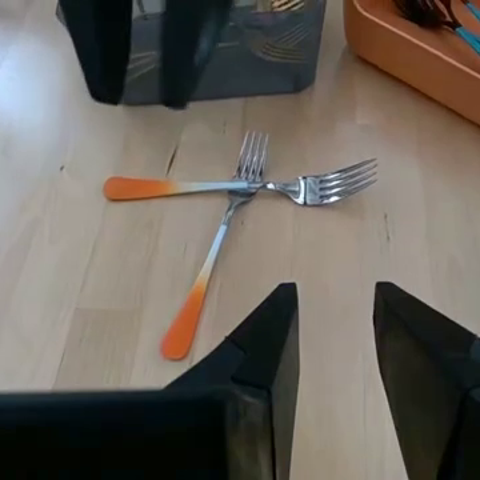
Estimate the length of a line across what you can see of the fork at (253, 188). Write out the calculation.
Actual size ≈ 20.0 cm
Edges: (107, 198), (375, 180)
Size in the image = √((375 - 107)² + (198 - 180)²) = 269 px
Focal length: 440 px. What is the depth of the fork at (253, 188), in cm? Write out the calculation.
Depth = focal length × actual size / size in the image = 440 × 20.0 / 269 = 32.7 cm
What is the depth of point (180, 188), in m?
0.325
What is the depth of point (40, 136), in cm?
35.9
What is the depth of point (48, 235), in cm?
31.3
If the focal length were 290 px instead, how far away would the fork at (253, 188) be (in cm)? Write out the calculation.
Depth = focal length × actual size / size in the image = 290 × 20.0 / 269 = 21.6 cm
